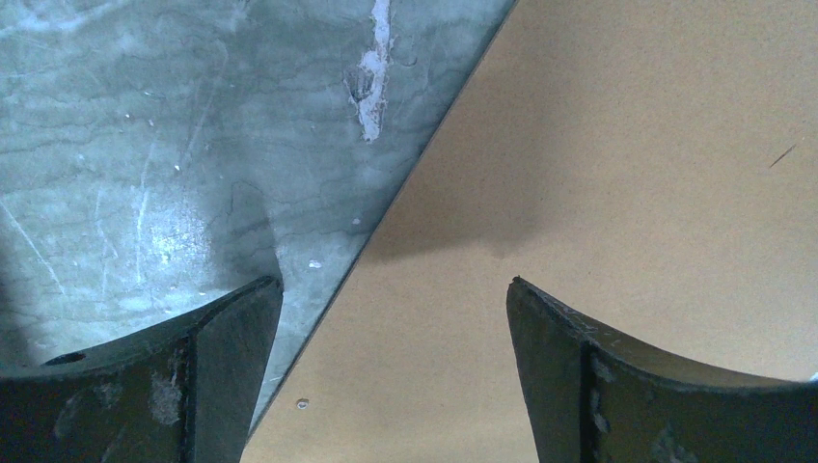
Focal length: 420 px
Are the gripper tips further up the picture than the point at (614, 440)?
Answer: Yes.
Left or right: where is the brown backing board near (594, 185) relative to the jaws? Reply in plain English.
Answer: The lateral correction needed for the brown backing board near (594, 185) is to the right.
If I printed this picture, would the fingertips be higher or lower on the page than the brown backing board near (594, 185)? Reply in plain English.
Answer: The fingertips are lower in the picture.
